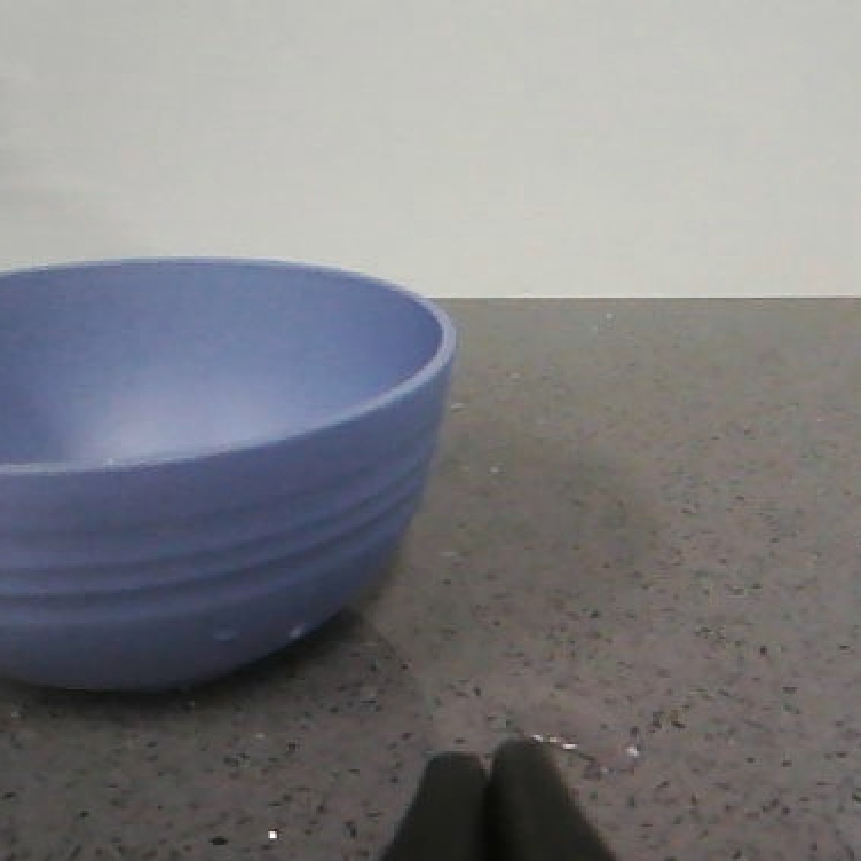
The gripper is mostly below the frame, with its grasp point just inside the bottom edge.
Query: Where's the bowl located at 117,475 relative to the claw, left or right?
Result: left
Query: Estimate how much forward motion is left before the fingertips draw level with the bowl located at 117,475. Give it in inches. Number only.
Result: 3.3
